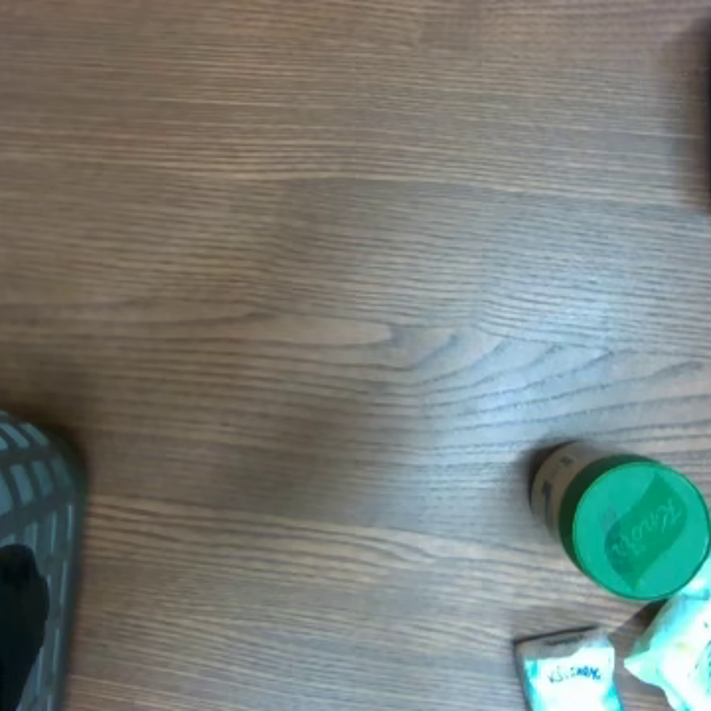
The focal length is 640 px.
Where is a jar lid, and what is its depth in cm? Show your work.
Position in the image: (638, 524)
Edges: (592, 481), (690, 579)
Size in pixels = √((690 - 592)² + (579 - 481)²) = 139 px
True size ≈ 6.4 cm
Depth = focal length · true size / size in pixels = 640 · 6.4 / 139 = 29.5 cm
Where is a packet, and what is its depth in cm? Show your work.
Position in the image: (567, 658)
Edges: (523, 679), (613, 668)
Size in pixels = √((613 - 523)² + (679 - 668)²) = 91 px
True size ≈ 5.0 cm
Depth = focal length · true size / size in pixels = 640 · 5.0 / 91 = 35.2 cm
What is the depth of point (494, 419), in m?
0.38
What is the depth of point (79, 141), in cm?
39.7
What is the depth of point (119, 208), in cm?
39.5
